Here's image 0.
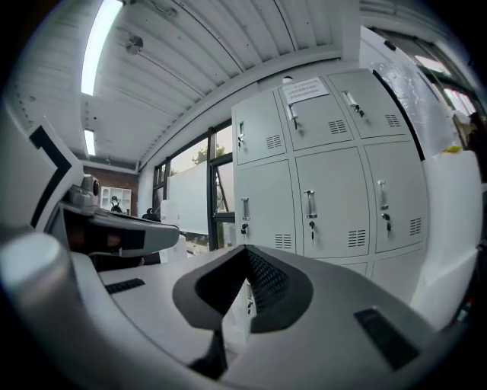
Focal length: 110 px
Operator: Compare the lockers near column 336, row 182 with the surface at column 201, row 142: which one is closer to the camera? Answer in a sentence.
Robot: The lockers near column 336, row 182 are nearer.
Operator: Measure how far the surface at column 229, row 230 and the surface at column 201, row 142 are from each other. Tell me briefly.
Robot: About 1.743 m apart.
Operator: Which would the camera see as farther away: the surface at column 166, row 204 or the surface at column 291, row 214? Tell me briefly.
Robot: Farther: the surface at column 166, row 204
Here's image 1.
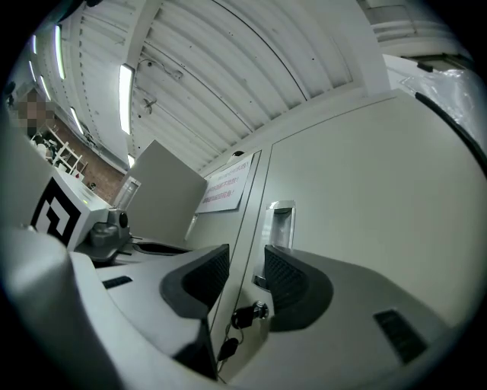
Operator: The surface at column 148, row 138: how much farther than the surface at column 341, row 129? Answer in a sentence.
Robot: Depth difference is 1.736 m.
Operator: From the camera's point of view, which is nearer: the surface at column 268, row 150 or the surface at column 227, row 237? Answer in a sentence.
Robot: The surface at column 227, row 237 sits closer.
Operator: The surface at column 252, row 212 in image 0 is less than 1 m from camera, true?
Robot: yep
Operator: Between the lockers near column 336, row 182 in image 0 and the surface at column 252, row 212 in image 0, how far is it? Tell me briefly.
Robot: About 0.379 m apart.
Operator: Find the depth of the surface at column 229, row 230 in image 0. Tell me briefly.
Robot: Approximately 1.731 m.
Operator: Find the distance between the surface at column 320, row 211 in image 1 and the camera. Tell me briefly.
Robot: 0.110 m.
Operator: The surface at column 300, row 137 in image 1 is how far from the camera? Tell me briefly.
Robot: 0.190 m, roughly.
